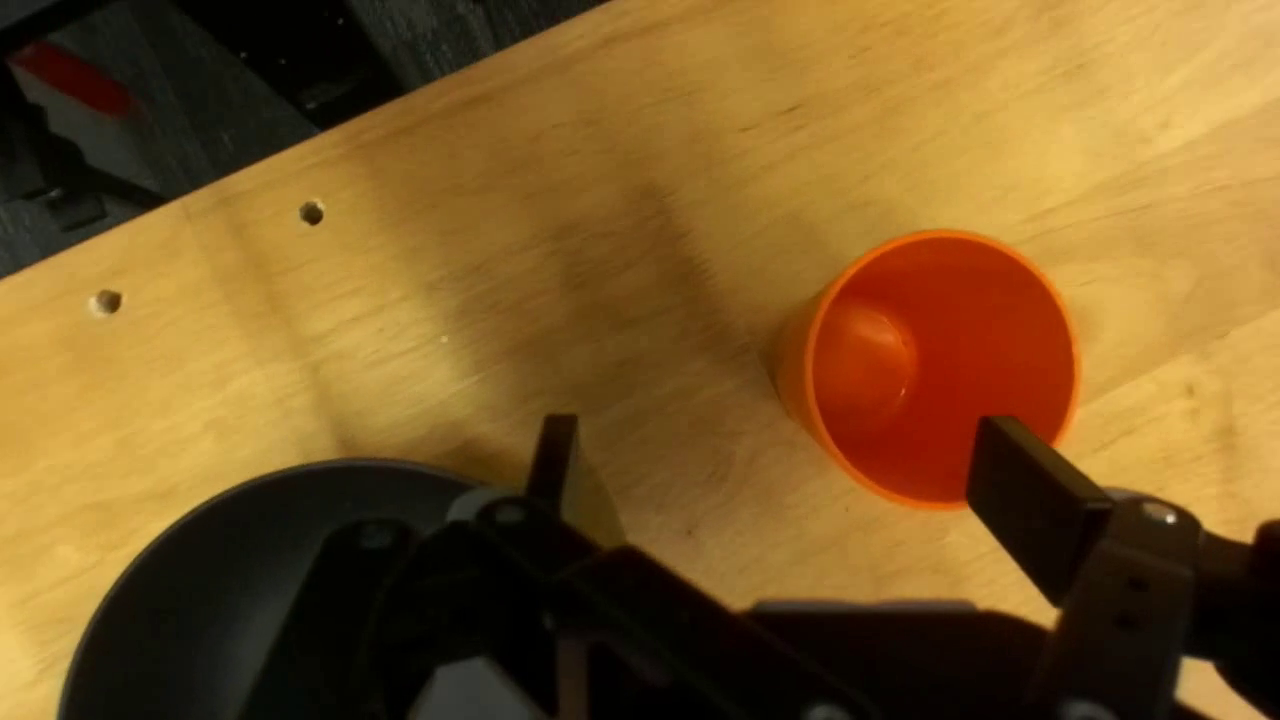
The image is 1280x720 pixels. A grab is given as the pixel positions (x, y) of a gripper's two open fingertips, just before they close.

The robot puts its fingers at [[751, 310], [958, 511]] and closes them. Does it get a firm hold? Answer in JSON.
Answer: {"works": true}

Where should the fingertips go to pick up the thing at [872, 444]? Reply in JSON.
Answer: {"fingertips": [[843, 249], [844, 490]]}

